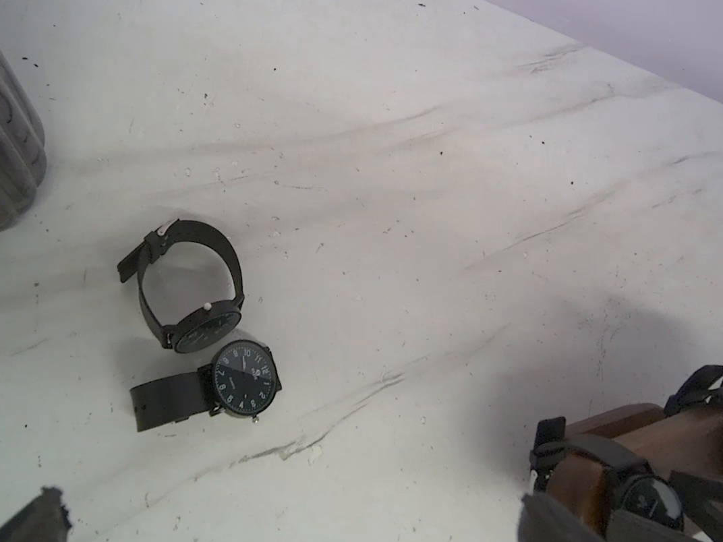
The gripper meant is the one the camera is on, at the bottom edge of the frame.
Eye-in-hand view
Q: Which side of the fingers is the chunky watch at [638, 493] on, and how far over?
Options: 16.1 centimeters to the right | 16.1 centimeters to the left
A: 16.1 centimeters to the right
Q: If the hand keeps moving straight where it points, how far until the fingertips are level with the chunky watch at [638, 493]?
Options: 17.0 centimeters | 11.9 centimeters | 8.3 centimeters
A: 8.3 centimeters
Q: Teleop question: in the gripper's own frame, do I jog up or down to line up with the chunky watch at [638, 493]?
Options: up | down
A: down
